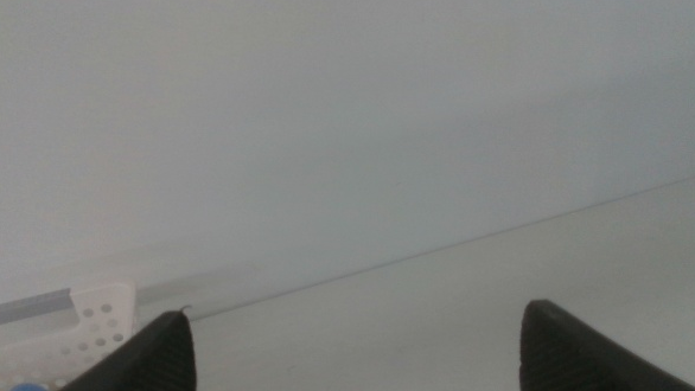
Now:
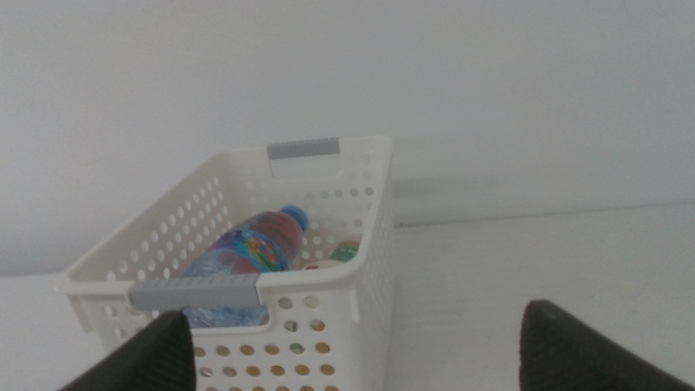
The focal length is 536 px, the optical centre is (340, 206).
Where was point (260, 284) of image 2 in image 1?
out of view
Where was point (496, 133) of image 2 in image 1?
[248, 222]
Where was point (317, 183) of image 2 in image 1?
[52, 341]
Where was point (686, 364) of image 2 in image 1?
out of view
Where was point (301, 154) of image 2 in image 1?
[26, 315]
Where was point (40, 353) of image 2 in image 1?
out of view
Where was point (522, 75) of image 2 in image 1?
[264, 168]
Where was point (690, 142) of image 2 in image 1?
[417, 203]
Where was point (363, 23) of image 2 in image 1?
[78, 136]
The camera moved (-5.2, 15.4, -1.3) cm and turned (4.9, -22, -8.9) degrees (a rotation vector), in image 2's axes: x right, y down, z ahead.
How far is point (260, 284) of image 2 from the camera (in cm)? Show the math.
Match in image 1: out of view, so can't triangulate
Depth by eye ≈ 27.0 cm
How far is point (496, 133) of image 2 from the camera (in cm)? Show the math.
Match in image 1: (248, 222)
Lens distortion: small
Without the rotation = (248, 222) rotated by (-4.9, 22, 8.9) degrees = (451, 270)
Disparity in y = 270 - 133 = 137 px
Pixels from centre = 270 - 206 = 64 px
Depth = (focal length · move down - pixels from centre · move ahead) / disparity = (536 · 15.4 - 64 · (-1.3)) / 137 = (8254.4 - (-83.2)) / 137 = 8337.6 / 137 = 60.9 cm
